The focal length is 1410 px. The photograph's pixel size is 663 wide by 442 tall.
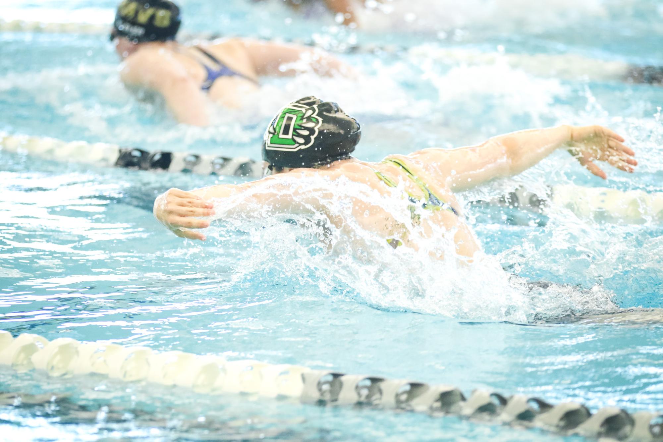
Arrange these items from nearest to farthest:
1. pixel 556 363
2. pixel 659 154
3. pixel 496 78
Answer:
1. pixel 556 363
2. pixel 659 154
3. pixel 496 78

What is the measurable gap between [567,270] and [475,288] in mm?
978

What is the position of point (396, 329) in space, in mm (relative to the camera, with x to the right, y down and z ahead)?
(229, 379, 4930)

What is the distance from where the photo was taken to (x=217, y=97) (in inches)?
373

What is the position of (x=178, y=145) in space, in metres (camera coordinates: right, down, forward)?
(-1.02, -0.50, 9.39)

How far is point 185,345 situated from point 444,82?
714 cm

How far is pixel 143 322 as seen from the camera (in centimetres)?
506

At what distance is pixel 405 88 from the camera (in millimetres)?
11805

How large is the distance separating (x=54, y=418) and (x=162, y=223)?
699 mm

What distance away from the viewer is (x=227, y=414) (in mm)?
4055

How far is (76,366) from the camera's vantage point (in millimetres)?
4512

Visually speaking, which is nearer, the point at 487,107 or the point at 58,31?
the point at 487,107

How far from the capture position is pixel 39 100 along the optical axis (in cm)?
1109

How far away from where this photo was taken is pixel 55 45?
1448 cm

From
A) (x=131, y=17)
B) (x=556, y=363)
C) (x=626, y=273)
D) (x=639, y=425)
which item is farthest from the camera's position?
(x=131, y=17)

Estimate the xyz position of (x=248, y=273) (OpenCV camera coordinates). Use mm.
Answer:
(-343, 216, 5820)

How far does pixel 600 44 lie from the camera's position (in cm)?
1517

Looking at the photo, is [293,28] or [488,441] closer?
[488,441]

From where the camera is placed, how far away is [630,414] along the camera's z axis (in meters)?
3.72

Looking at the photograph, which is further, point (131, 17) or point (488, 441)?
point (131, 17)

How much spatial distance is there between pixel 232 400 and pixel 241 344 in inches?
22.5

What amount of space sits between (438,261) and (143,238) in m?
2.21

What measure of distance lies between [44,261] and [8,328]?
3.97ft
